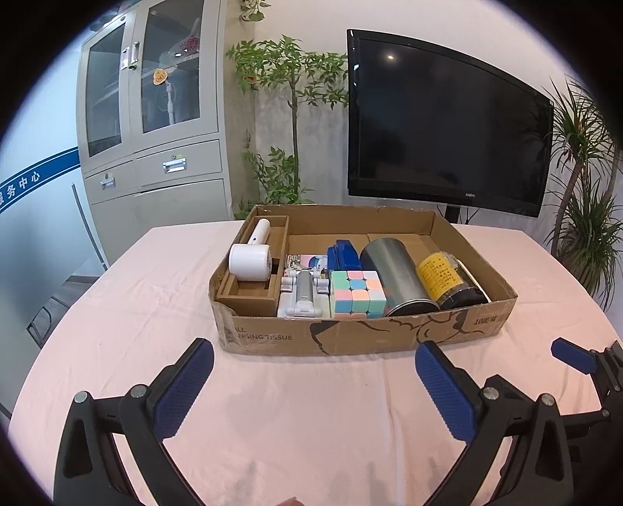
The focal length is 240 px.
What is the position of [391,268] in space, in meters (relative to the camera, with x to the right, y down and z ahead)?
(0.111, 0.005, 0.329)

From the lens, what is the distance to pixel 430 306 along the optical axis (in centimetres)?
27.3

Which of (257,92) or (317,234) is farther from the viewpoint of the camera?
(257,92)

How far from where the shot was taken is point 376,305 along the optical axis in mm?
283

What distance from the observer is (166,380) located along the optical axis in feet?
0.223

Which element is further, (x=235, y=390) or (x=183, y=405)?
(x=235, y=390)

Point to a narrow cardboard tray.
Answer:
(249, 297)

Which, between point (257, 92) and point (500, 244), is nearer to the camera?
point (500, 244)

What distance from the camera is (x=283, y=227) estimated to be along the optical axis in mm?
507

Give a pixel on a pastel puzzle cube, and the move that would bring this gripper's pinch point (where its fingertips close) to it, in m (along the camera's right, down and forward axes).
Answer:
(356, 292), offset (0.053, -0.001, 0.160)

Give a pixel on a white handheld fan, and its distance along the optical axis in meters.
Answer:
(251, 258), 0.364 meters

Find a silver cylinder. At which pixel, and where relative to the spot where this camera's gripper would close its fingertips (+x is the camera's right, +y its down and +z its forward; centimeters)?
(301, 290), offset (-1.5, 0.0, 19.4)

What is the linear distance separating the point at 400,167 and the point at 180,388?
953 millimetres

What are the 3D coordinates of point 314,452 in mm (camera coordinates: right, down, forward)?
(1, 191, 191)

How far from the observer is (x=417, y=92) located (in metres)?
0.664

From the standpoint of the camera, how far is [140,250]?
531 mm

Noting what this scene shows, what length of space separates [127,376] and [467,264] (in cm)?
61.0

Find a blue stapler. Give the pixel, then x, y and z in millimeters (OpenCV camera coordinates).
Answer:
(343, 253), at (48, -18, 388)

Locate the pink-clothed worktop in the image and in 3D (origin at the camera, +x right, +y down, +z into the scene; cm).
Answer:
(295, 420), at (-1.9, 16.9, 22.3)

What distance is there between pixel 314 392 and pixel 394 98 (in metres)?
0.928

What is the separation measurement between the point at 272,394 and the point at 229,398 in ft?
0.175

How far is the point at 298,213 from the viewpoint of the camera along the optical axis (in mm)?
537

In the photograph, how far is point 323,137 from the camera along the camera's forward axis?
3.345 ft
